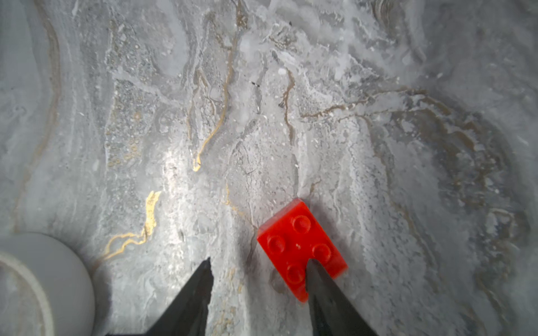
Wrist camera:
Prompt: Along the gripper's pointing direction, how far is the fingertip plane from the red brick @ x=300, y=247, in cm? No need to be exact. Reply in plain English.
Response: Only counting the approach direction, the red brick @ x=300, y=247 is forward of the fingertip plane by 1 centimetre.

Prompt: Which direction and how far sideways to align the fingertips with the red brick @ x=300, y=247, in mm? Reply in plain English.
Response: The TCP must translate sideways to align with the red brick @ x=300, y=247, by 20 millimetres right.

